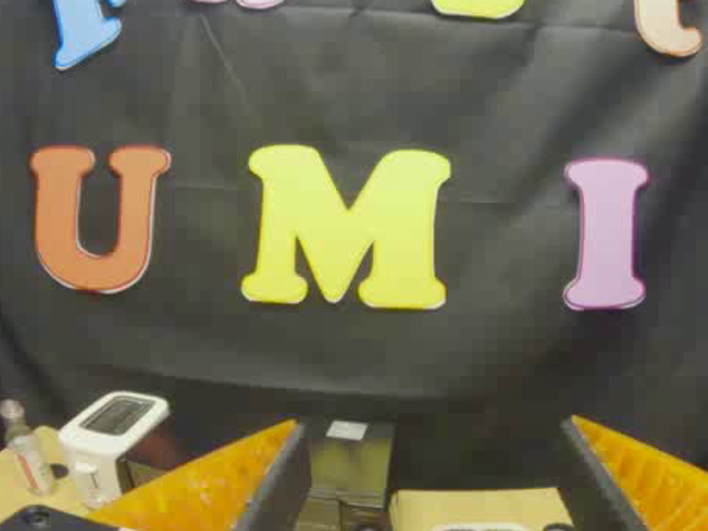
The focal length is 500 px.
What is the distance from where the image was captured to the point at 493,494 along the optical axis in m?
0.77

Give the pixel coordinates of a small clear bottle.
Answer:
(28, 452)

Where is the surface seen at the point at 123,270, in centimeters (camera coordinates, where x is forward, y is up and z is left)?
(86.9, -1.6, 43.8)

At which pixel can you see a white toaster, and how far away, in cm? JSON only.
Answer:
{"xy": [113, 432], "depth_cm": 66.2}

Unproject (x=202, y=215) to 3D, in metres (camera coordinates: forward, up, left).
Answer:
(0.859, 0.097, 0.273)

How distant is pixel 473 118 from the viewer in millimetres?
802

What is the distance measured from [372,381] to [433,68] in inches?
24.86

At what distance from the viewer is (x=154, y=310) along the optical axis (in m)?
0.87

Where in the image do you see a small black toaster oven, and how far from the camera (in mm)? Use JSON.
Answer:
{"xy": [347, 514], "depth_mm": 483}

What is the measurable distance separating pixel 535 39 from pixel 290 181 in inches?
20.86

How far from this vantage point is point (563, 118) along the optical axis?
0.77 meters

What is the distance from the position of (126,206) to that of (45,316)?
325mm

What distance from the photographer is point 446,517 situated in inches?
27.88

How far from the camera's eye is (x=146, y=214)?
34.01 inches

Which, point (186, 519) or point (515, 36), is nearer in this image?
point (186, 519)

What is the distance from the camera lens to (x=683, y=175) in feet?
2.45

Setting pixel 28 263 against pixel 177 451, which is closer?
pixel 177 451

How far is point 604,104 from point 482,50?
248 millimetres

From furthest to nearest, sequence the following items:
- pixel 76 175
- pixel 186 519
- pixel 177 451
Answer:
pixel 76 175, pixel 177 451, pixel 186 519

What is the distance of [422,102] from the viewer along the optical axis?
0.81 metres
